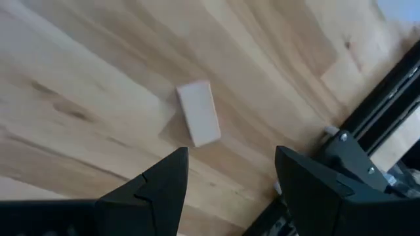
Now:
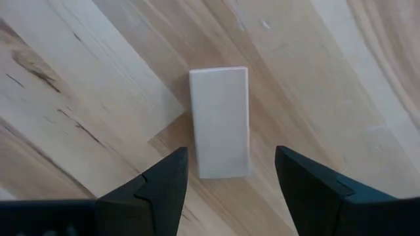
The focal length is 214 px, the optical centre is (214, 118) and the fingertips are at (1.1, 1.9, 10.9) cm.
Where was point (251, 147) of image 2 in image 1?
[218, 122]
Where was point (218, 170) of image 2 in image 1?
[205, 140]
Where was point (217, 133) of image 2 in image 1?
[200, 120]
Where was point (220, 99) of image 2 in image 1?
[198, 102]
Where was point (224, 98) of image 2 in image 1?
[200, 101]
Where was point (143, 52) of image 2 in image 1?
[143, 83]
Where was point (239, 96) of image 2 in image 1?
[209, 98]
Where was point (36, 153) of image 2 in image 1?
[82, 165]
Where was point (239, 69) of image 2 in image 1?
[204, 82]
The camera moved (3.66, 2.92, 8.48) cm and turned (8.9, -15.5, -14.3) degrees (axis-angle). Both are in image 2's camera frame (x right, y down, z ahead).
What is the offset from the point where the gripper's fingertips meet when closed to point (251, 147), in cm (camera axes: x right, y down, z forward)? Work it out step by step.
Same point in image 1: (218, 122)
Lens distortion: small
Without the rotation = (218, 122) rotated by (-8.9, 15.5, 14.3) degrees = (272, 165)
Disparity in x = 272 - 251 = 21 px
Pixels from centre = 272 - 214 = 58 px
Depth = (focal length * move right - pixels from centre * move ahead) / disparity = (214 * 3.66 - 58 * 8.48) / 21 = (783.24 - 491.84) / 21 = 291.4 / 21 = 13.9 cm
Right of the camera = (x - centre x) * depth / focal length = (251 - 214) * 13.9 / 214 = 2.4 cm
Down from the camera = (y - centre y) * depth / focal length = (147 - 118) * 13.9 / 214 = 1.9 cm
Offset = (right, down, depth) - fingertips = (2.4, 1.9, 13.9) - (1.1, 1.9, 10.9) = (1.3, 0.0, 3.0) cm
Between the fingers? no
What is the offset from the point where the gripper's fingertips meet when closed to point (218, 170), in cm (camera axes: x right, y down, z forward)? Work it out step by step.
Same point in image 1: (205, 140)
Lens distortion: small
Without the rotation = (205, 140) rotated by (-8.9, 15.5, 14.3) degrees = (254, 180)
Disparity in x = 254 - 218 = 36 px
Pixels from centre = 254 - 214 = 40 px
Depth = (focal length * move right - pixels from centre * move ahead) / disparity = (214 * 3.66 - 40 * 8.48) / 36 = (783.24 - 339.2) / 36 = 444.04 / 36 = 12.3 cm
Right of the camera = (x - centre x) * depth / focal length = (218 - 214) * 12.3 / 214 = 0.2 cm
Down from the camera = (y - centre y) * depth / focal length = (170 - 118) * 12.3 / 214 = 3.0 cm
Offset = (right, down, depth) - fingertips = (0.2, 3.0, 12.3) - (1.1, 1.9, 10.9) = (-0.9, 1.1, 1.4) cm
Between the fingers? maybe
